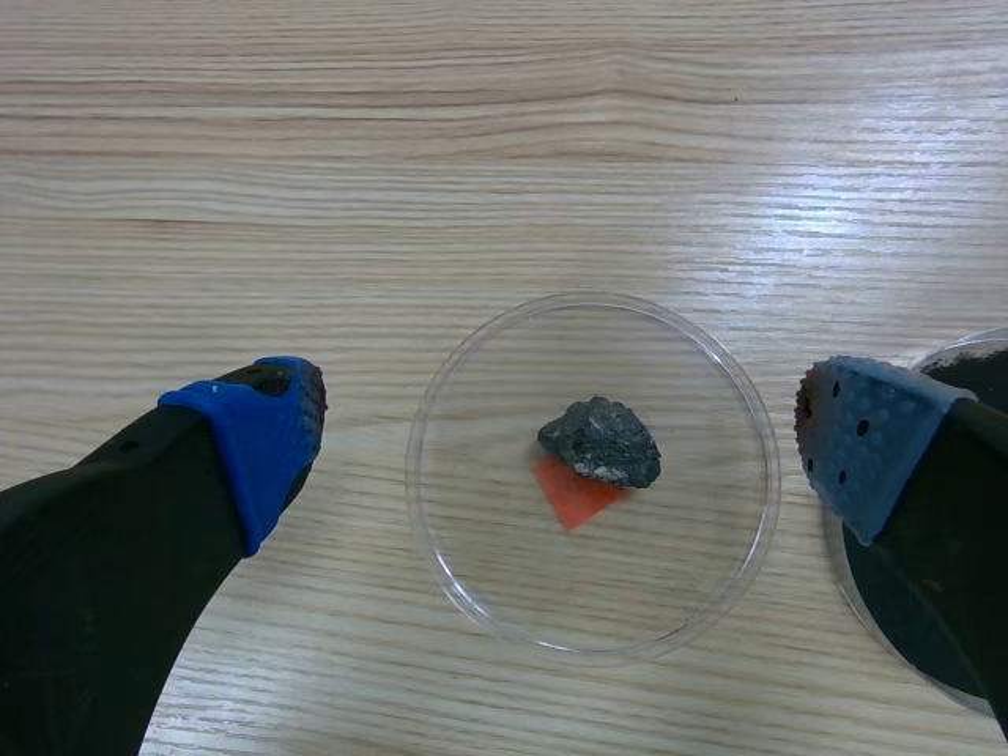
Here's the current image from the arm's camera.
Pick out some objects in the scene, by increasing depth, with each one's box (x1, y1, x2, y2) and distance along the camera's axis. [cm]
1. black rock: [539, 397, 662, 488]; 14.8 cm
2. clear petri dish: [822, 329, 1008, 717]; 14.8 cm
3. clear petri dish: [406, 293, 780, 665]; 16.2 cm
4. red paper piece: [534, 457, 632, 531]; 16.7 cm

